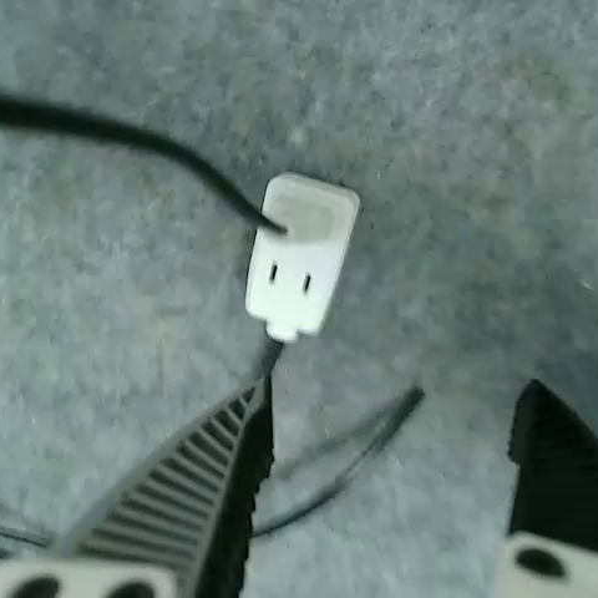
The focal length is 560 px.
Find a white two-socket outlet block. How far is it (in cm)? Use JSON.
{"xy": [294, 267], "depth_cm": 19.2}
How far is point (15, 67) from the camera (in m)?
0.19
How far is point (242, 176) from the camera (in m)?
0.20
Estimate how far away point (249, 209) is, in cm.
19.4
